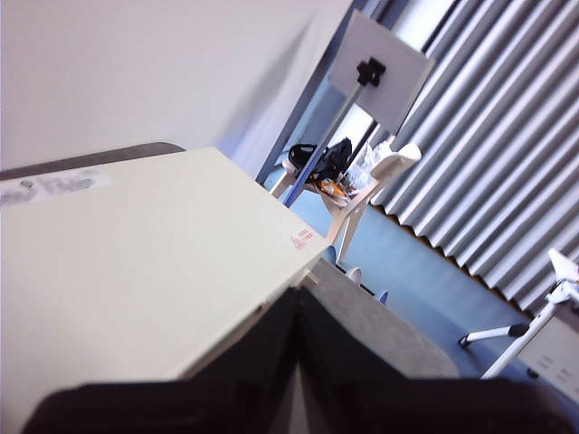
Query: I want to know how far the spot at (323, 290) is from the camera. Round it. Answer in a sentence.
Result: The distance between the lens and the spot at (323, 290) is 78 cm.
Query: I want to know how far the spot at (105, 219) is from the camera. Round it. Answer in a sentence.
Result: The distance between the lens and the spot at (105, 219) is 34 cm.
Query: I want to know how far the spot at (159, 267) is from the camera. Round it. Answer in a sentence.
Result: The distance between the lens and the spot at (159, 267) is 33 cm.
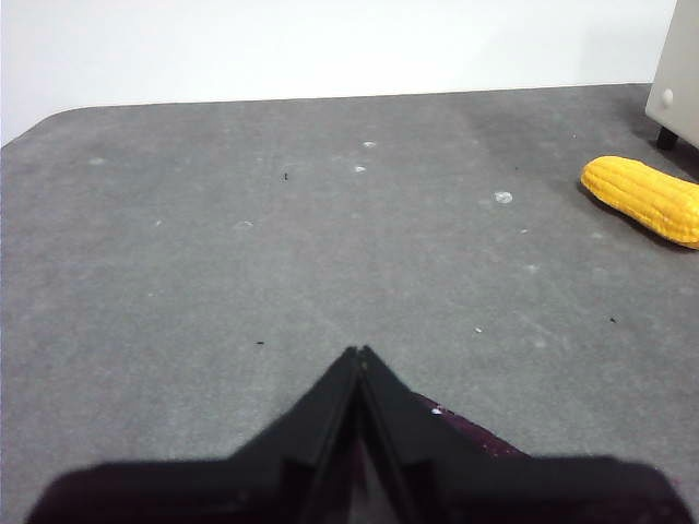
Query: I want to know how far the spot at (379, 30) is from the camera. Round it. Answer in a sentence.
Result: The distance between the lens and the spot at (379, 30) is 69 cm.
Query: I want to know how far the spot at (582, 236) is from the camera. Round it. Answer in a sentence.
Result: The distance between the lens and the spot at (582, 236) is 39 cm.
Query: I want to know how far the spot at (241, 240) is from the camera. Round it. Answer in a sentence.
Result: The distance between the lens and the spot at (241, 240) is 40 cm.
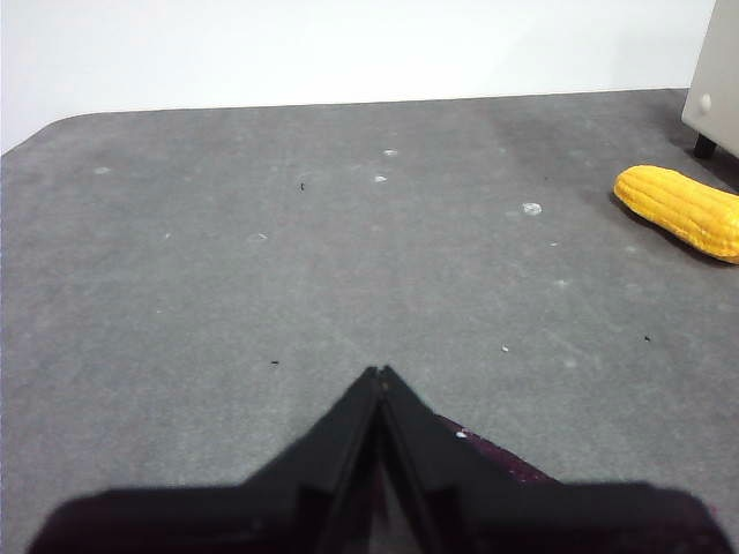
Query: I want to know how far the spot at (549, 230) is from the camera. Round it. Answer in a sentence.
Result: The distance between the lens and the spot at (549, 230) is 42 cm.
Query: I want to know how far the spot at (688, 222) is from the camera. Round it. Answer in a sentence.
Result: The distance between the lens and the spot at (688, 222) is 38 cm.
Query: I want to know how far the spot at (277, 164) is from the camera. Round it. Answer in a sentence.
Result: The distance between the lens and the spot at (277, 164) is 55 cm.
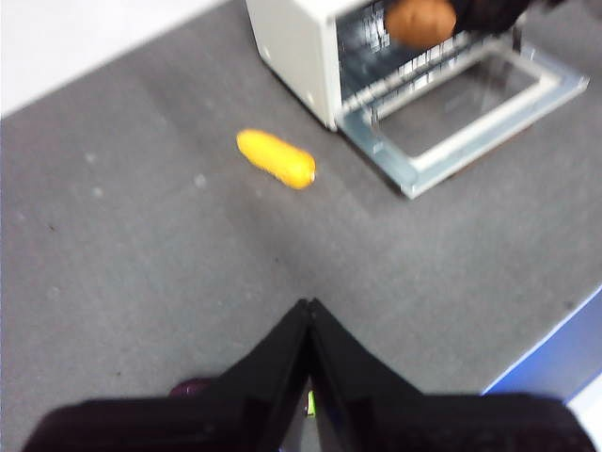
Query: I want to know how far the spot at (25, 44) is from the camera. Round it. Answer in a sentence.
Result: The distance between the lens and the spot at (25, 44) is 66 cm.
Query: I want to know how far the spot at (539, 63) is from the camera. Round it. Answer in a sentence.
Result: The distance between the lens and the spot at (539, 63) is 61 cm.
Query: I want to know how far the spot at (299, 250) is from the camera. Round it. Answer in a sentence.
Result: The distance between the lens and the spot at (299, 250) is 53 cm.
